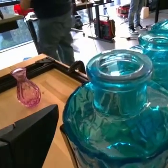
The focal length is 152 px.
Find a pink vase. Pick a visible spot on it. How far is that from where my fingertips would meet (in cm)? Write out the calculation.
Where the fingertips would meet: pixel (116, 109), depth ~ 10.9 cm
Pink vase: pixel (27, 88), depth ~ 40.3 cm
Forward = object depth - fingertip depth = 40.3 - 10.9 = 29.4 cm
Right of the fingertips ~ -20.9 cm
Down from the fingertips ~ -0.5 cm
Distance = sqrt(forward**2 + right**2 + down**2) = sqrt(29.4**2 + (-20.9)**2 + (-0.5)**2) = 36.1 cm
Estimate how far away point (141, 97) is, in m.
0.075
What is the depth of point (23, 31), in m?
3.176
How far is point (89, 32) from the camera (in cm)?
357.4
